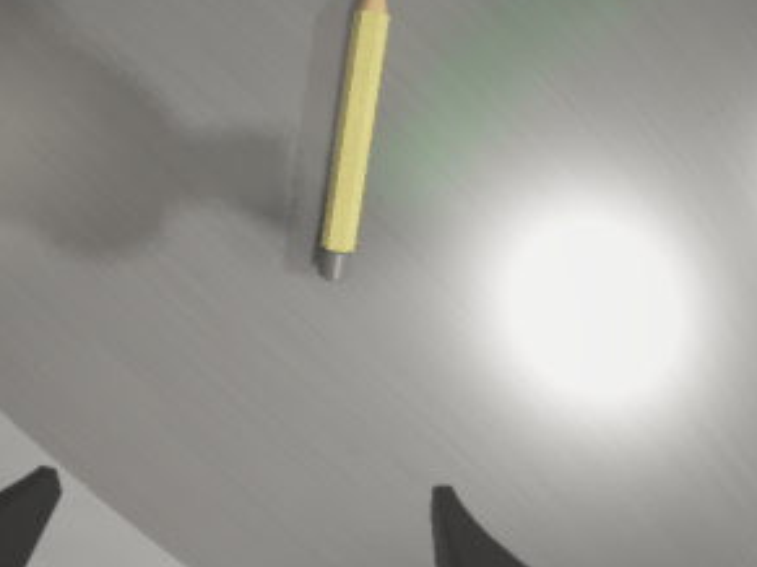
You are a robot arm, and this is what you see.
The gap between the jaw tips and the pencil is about 0.115 m.
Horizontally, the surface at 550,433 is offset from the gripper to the right.
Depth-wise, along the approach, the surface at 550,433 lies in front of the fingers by 0.101 m.
